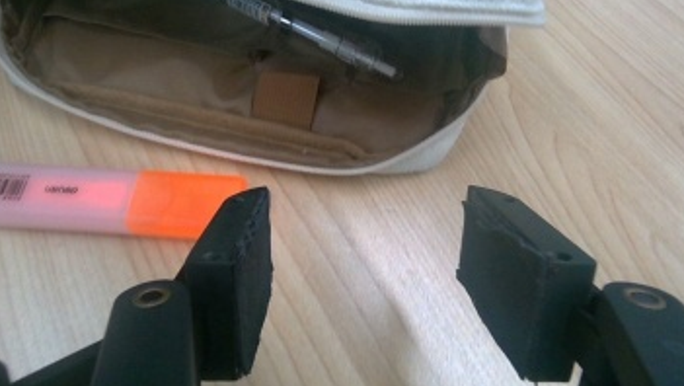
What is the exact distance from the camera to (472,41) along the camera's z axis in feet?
0.578

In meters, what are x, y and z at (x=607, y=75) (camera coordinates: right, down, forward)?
(0.123, -0.055, 0.199)

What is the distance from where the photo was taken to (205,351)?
2.87 inches

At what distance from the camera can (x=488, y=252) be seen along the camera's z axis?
8.8 centimetres

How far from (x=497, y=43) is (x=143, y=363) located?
0.162 m

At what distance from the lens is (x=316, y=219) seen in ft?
0.544

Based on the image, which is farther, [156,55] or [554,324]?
[156,55]

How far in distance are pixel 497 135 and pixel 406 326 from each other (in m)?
0.091

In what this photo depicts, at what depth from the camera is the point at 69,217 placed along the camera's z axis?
0.152 m

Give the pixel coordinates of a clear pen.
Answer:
(328,39)

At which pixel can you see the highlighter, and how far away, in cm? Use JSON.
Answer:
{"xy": [94, 197], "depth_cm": 15.3}

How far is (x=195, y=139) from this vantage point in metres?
0.171

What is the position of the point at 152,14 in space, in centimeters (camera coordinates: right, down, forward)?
(-8.8, -8.3, 19.4)

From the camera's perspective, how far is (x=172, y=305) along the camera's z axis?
0.065 meters

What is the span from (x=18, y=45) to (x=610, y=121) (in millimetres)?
267

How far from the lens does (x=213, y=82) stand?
0.602 feet

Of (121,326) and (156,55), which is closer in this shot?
(121,326)

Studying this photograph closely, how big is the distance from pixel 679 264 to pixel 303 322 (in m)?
0.141
